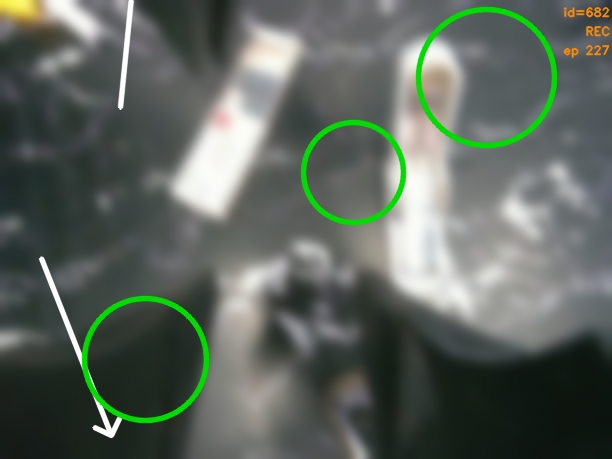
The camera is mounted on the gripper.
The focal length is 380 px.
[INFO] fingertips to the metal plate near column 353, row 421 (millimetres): 82
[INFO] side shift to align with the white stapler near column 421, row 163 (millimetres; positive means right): 62
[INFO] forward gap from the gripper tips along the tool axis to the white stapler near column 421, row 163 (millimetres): 52
